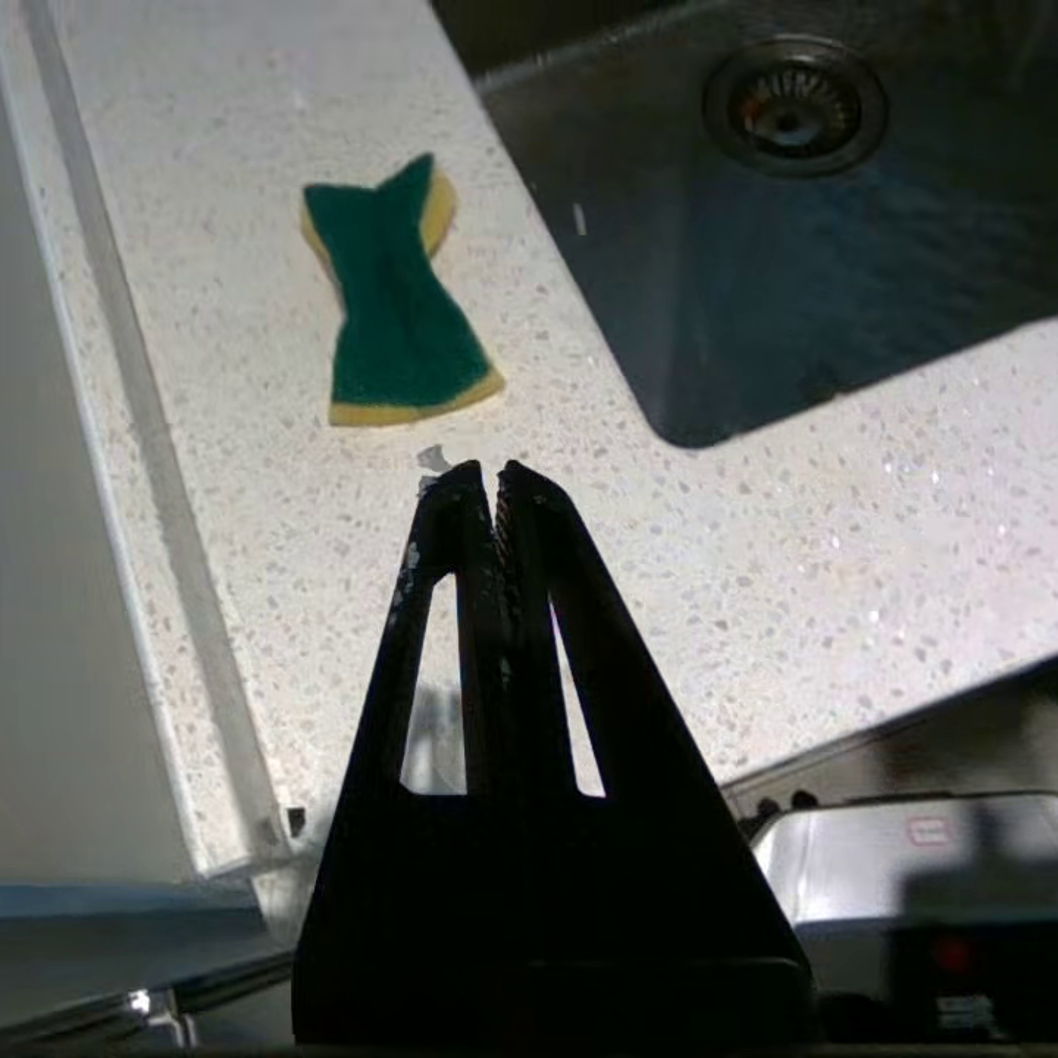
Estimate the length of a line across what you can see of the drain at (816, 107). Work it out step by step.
Actual size: about 11.6 cm
Edges: (703, 107), (886, 107)
Size in pixels = 886 - 703 = 183 px
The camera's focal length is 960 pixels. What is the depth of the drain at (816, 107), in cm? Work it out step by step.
Depth = focal length * actual size / size in pixels = 960 * 11.6 / 183 = 60.9 cm
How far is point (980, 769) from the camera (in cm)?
93.0
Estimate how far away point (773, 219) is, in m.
0.59
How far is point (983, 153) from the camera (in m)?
0.59
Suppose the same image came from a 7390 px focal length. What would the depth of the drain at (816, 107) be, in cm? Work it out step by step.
Depth = focal length * actual size / size in pixels = 7390 * 11.6 / 183 = 468.4 cm
